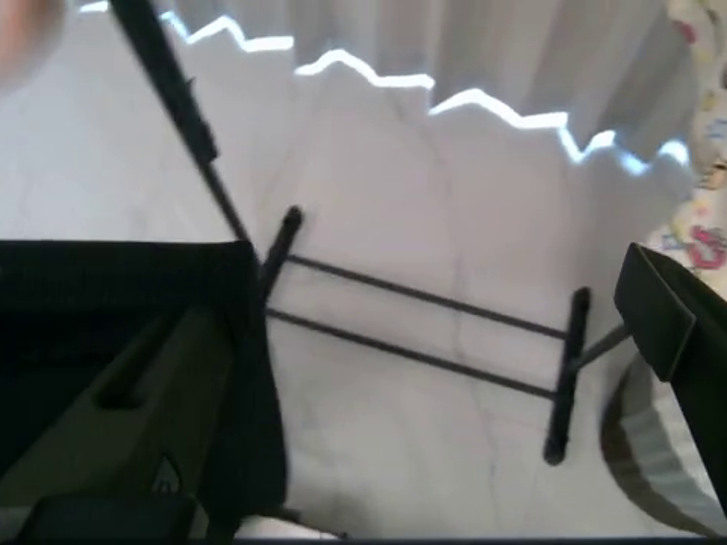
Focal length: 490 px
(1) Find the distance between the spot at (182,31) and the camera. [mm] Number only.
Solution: 1513
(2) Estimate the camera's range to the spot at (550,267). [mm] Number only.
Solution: 1172
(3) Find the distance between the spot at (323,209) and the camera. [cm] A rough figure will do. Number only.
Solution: 127
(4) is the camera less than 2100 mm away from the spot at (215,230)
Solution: Yes
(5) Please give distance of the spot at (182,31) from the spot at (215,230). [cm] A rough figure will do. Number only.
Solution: 71
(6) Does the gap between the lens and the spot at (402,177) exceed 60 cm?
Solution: Yes
